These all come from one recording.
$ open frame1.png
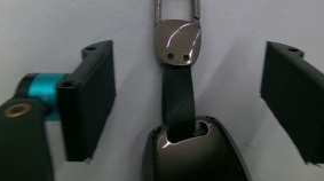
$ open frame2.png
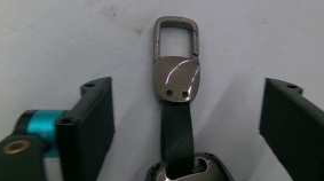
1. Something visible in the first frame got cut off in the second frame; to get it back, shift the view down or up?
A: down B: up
A: down
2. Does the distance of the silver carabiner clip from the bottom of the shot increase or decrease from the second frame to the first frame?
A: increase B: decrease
A: increase
